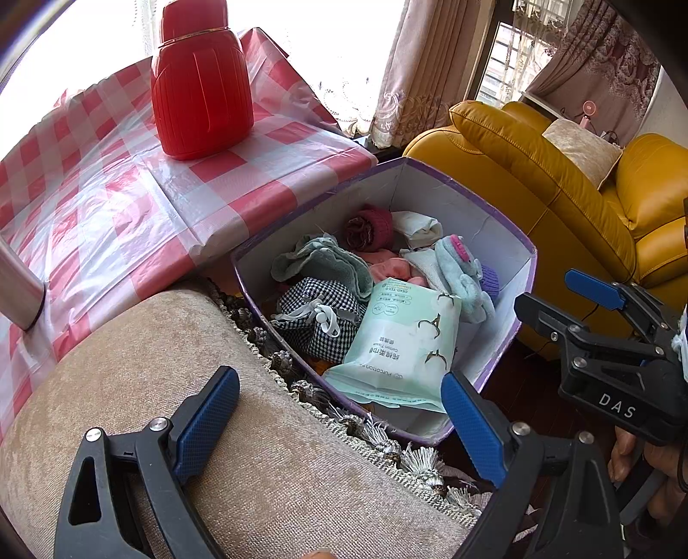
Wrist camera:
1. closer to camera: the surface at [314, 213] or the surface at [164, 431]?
the surface at [164, 431]
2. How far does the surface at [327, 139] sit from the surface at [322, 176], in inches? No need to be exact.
It's about 4 in.
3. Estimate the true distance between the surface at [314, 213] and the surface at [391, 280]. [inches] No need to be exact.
Around 5 in.
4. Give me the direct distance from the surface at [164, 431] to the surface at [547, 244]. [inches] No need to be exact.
Somewhere around 28 in.
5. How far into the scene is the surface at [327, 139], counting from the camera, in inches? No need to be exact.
Roughly 12 in.
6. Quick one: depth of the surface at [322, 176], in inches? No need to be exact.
Roughly 10 in from the viewpoint.
